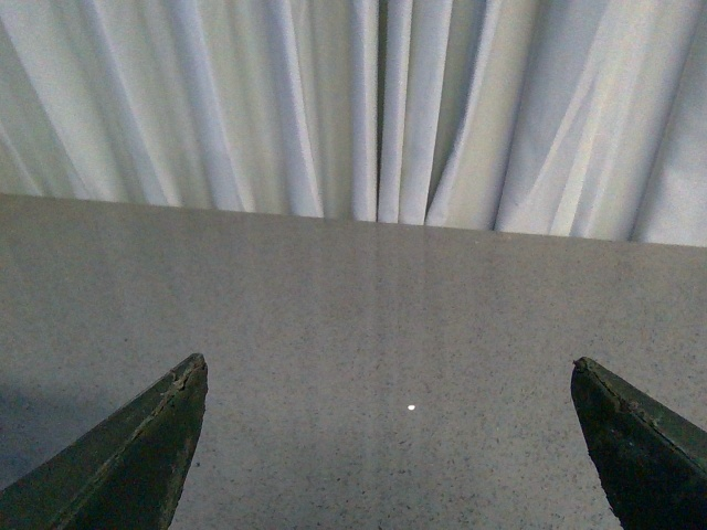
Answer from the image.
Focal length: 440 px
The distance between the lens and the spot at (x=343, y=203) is twenty-eight inches.
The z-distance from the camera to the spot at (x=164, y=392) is three inches.
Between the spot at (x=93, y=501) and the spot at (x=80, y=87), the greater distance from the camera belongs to the spot at (x=80, y=87).
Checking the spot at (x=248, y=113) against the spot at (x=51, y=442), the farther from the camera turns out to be the spot at (x=248, y=113).
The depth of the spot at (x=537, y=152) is twenty-two inches.
